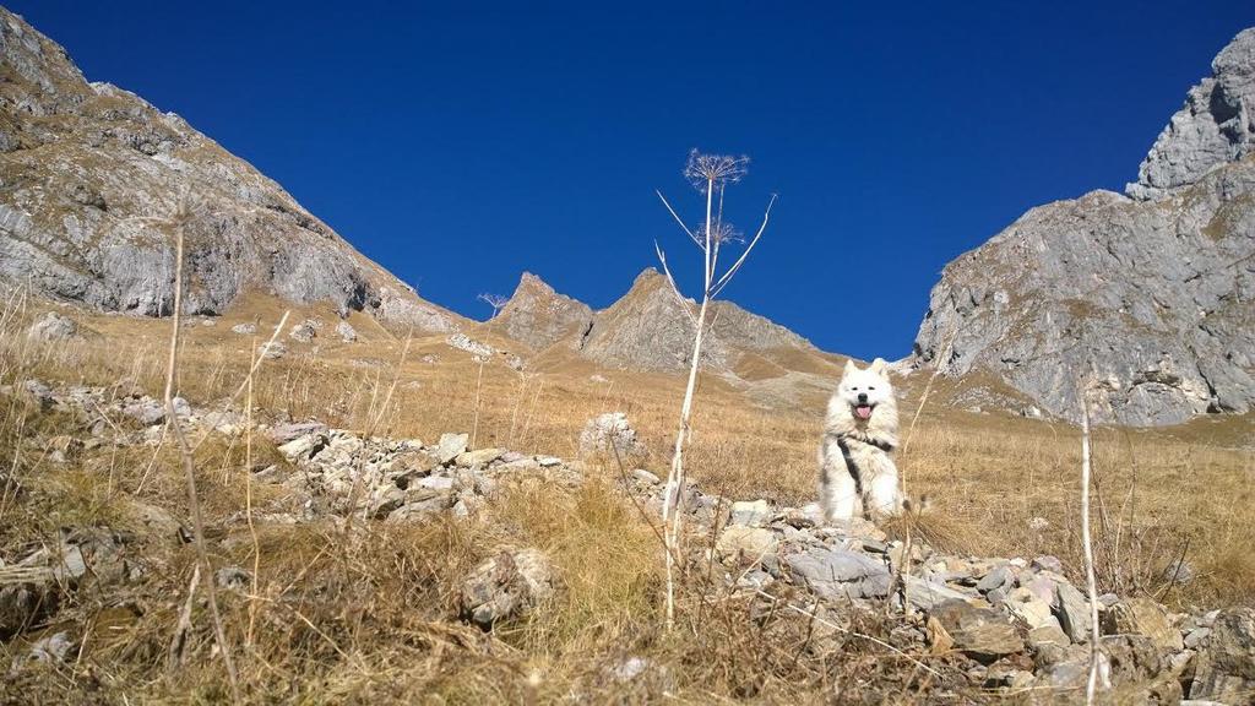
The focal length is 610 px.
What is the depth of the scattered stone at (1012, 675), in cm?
317.4
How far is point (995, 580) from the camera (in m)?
4.547
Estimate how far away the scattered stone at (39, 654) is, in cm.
272.7
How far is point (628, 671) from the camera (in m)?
2.637
